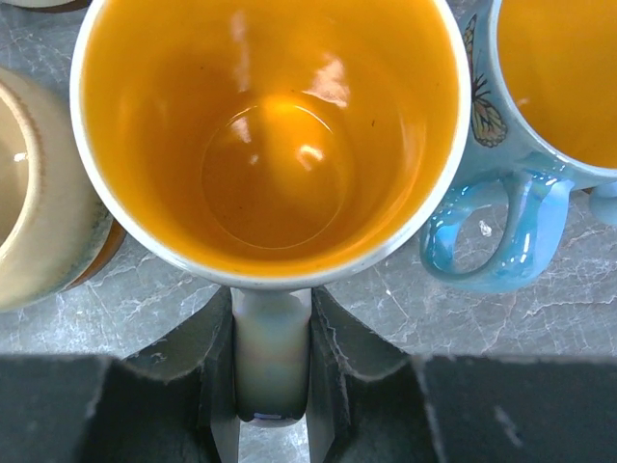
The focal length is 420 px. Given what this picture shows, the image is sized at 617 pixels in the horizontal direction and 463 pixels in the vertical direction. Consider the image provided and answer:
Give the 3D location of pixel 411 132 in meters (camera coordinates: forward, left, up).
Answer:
(0.115, -0.027, 0.027)

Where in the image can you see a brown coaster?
(107, 256)

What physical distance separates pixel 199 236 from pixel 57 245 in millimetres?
65

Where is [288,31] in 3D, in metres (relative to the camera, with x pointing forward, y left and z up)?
(0.124, 0.006, 0.060)

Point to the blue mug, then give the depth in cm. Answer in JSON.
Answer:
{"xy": [584, 77], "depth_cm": 19.4}

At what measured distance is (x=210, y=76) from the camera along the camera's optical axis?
131 mm

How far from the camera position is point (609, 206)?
8.49 inches

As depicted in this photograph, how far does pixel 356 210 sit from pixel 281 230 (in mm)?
29

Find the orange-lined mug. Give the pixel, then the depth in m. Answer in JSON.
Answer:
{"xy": [271, 145], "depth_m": 0.154}

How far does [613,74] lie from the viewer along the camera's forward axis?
0.181 meters

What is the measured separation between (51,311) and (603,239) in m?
0.328

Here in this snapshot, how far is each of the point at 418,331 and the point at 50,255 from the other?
19.5cm

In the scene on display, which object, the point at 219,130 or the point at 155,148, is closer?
the point at 155,148

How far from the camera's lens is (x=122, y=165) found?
0.097 meters

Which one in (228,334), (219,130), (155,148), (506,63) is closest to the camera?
(228,334)

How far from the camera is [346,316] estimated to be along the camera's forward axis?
10.1cm

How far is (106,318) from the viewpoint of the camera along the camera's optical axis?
0.725 ft

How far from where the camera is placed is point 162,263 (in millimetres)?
227

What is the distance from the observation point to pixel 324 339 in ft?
0.286

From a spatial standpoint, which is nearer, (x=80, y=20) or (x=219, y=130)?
(x=219, y=130)
